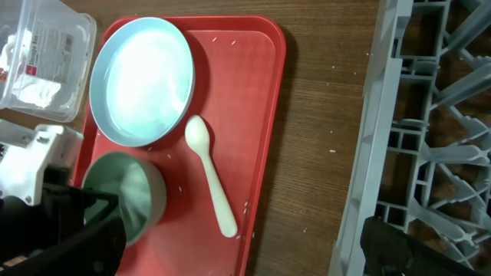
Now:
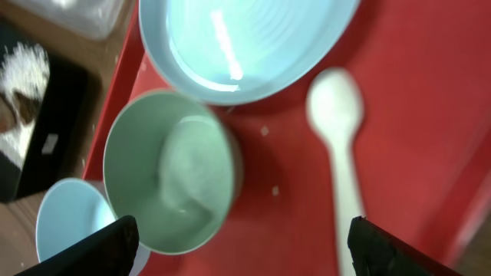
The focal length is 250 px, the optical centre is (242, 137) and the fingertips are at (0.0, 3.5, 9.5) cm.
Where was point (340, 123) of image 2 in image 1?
[201, 143]
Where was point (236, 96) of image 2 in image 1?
[150, 139]
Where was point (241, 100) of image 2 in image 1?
[153, 139]
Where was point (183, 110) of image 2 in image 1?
[125, 162]
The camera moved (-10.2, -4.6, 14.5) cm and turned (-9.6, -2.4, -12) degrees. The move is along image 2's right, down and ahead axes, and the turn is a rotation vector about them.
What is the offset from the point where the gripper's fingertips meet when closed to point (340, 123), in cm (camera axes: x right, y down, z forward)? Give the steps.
Match in image 1: (201, 143)
Lens distortion: small
Without the rotation = (201, 143) rotated by (9.6, 2.4, 12) degrees = (215, 94)
Parallax in x = 215 - 340 = -125 px
Pixels from centre = 215 - 242 = -27 px
Depth = (focal length * move right - pixels from centre * move ahead) / parallax = (250 * (-10.2) - (-27) * 14.5) / (-125) = (-2550 - (-391.5)) / (-125) = -2158.5 / (-125) = 17.3 cm
Right of the camera = (x - centre x) * depth / focal length = (340 - 242) * 17.3 / 250 = 6.8 cm
Down from the camera = (y - centre y) * depth / focal length = (123 - 137) * 17.3 / 250 = -1.0 cm
Offset = (right, down, depth) - fingertips = (6.8, -1.0, 17.3) - (0.0, 3.5, 9.5) = (6.8, -4.5, 7.8) cm
If I closed now, would that point be between the fingertips? no
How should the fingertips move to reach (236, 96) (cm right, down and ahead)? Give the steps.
Match in image 1: (150, 139)
Lens distortion: small
Without the rotation = (150, 139) rotated by (9.6, 2.4, 12) degrees = (166, 79)
Parallax in x = 166 - 236 = -70 px
Pixels from centre = 166 - 242 = -76 px
Depth = (focal length * move right - pixels from centre * move ahead) / parallax = (250 * (-10.2) - (-76) * 14.5) / (-70) = (-2550 - (-1102)) / (-70) = -1448 / (-70) = 20.7 cm
Right of the camera = (x - centre x) * depth / focal length = (236 - 242) * 20.7 / 250 = -0.5 cm
Down from the camera = (y - centre y) * depth / focal length = (96 - 137) * 20.7 / 250 = -3.4 cm
Offset = (right, down, depth) - fingertips = (-0.5, -3.4, 20.7) - (0.0, 3.5, 9.5) = (-0.5, -6.9, 11.2) cm
If I closed now, would that point be between the fingertips? no
